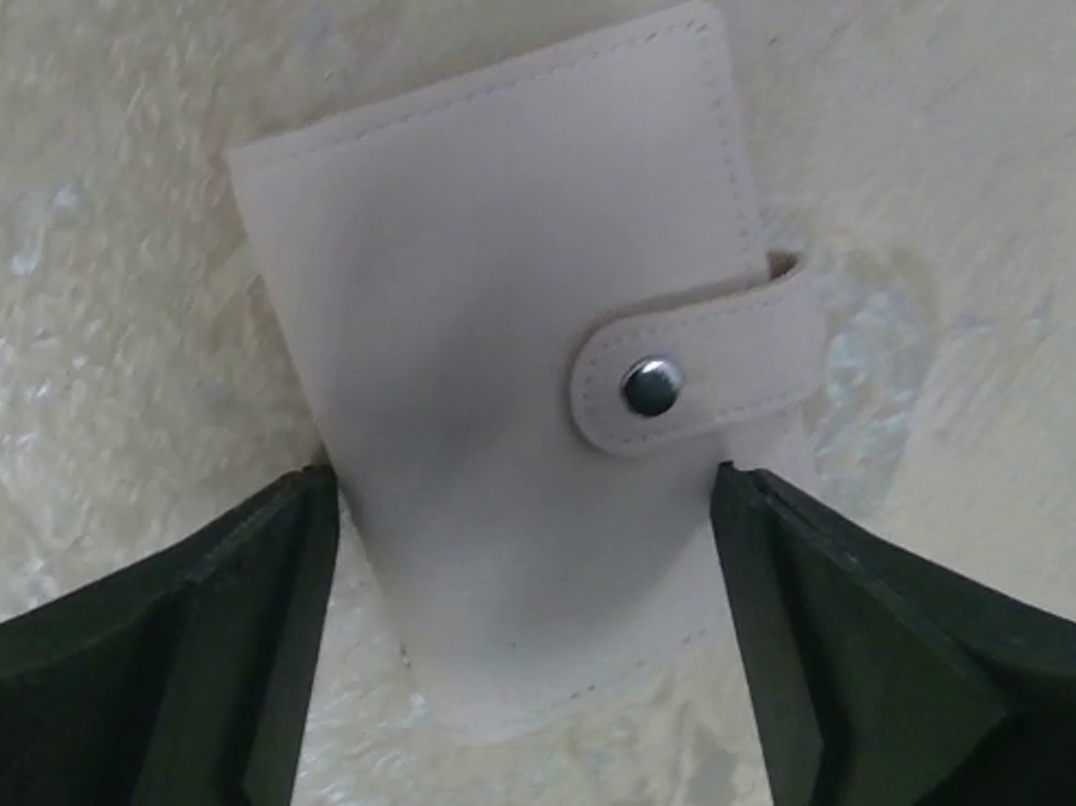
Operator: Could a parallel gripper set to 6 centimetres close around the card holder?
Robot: No.
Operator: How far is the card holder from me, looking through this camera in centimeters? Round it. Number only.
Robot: 16
